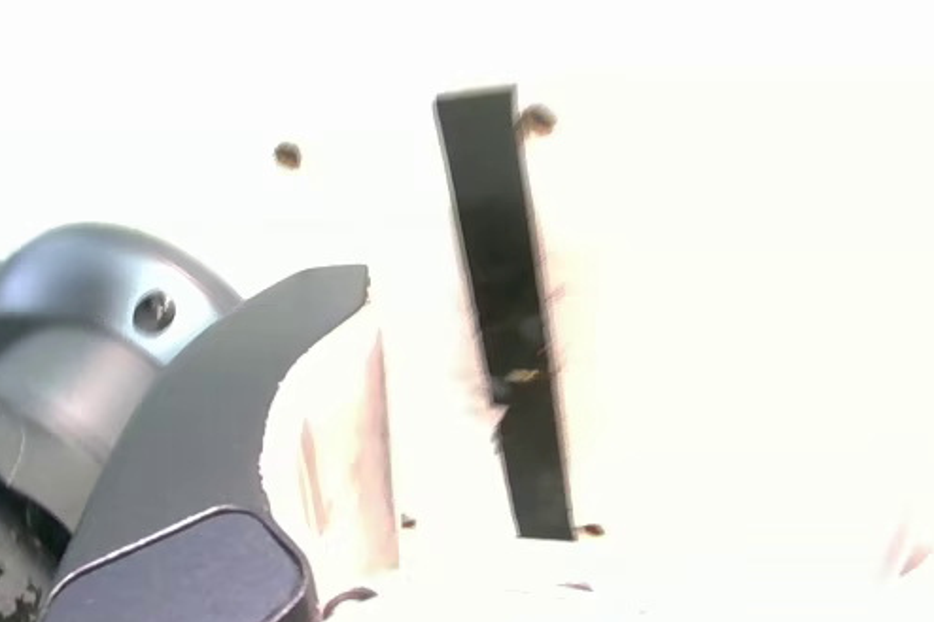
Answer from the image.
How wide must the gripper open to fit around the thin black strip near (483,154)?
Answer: Approximately 1.8cm.
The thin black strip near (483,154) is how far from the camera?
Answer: The depth is 17.7cm.
